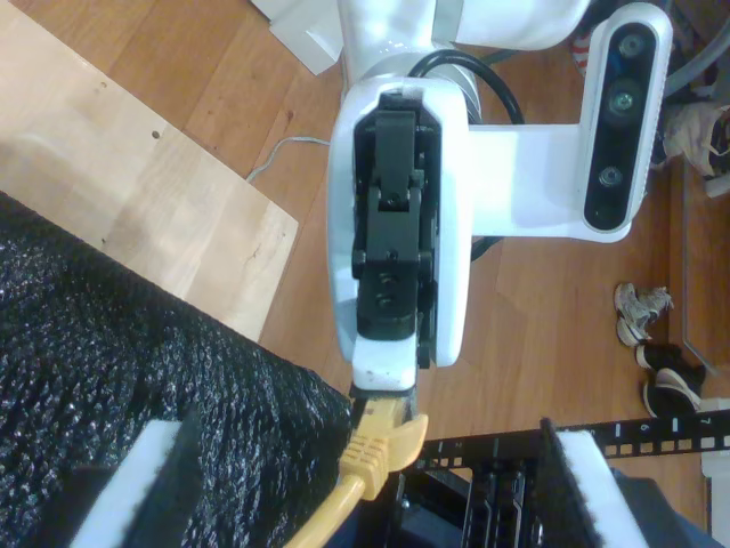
- Tell me the distance between the point at (303, 209) and the point at (234, 225). Report lengths in feet. Leave out the unit.
= 4.1
- How far does the point at (303, 209) lie from the point of view of this shot (feet)? Leave out the unit.
= 6.4
- The point at (202, 339) from the point at (299, 254), distance (feet)? Leave out the unit.
= 4.5
- Need to know if the point at (549, 281) is further from the camera than the point at (234, 225).
= yep
- Say how far the point at (97, 388) is from the point at (522, 339). Report lengths in feet. Leave out the unit.
= 6.9
- depth of the point at (97, 388)
Report lengths in feet. Leave out the unit.
= 1.6
- In this picture, how far from the camera is the point at (202, 339) (feet)? Leave out the unit.
= 1.8
- For this image, is the camera closer to the point at (522, 339) or not, when compared with the point at (299, 254)?
= nope
